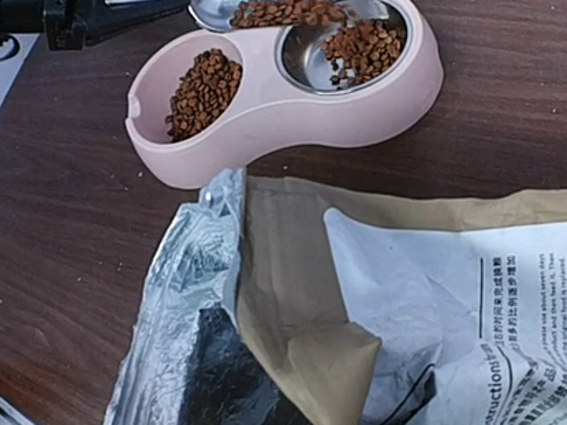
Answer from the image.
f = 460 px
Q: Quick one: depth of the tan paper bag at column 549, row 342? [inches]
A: 5.2
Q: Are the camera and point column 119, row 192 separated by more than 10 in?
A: Yes.
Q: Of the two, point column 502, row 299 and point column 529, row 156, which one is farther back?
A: point column 529, row 156
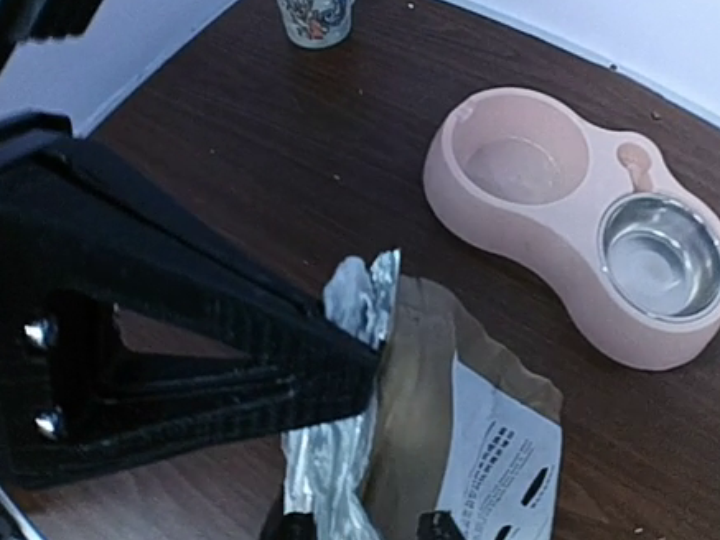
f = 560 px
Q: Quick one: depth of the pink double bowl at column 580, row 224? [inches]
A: 16.4
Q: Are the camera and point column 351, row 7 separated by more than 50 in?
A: No.
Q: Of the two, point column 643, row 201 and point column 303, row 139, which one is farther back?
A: point column 303, row 139
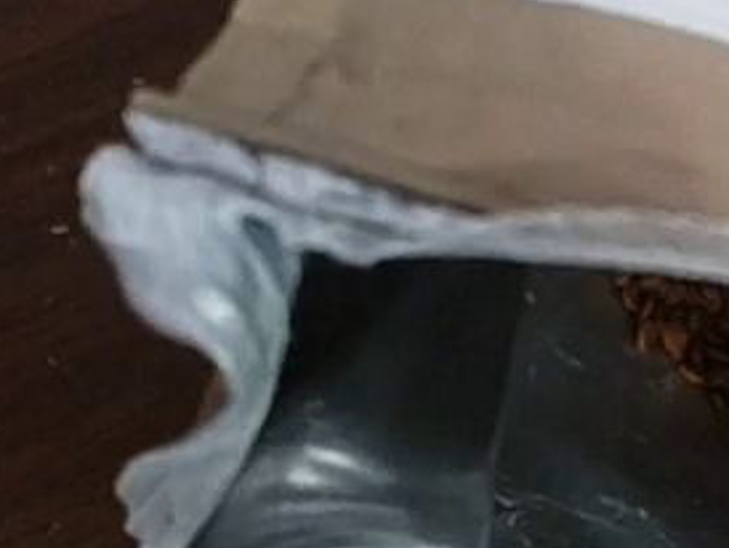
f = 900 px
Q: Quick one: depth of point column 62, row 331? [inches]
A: 6.6
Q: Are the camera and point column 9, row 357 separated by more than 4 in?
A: Yes.
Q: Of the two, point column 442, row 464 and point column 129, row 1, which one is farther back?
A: point column 129, row 1
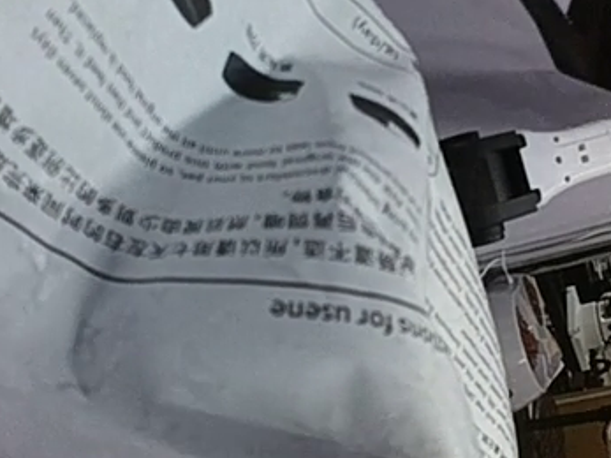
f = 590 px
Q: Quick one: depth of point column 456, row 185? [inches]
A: 16.8
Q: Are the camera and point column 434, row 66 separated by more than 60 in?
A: No.
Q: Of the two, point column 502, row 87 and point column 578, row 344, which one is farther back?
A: point column 578, row 344
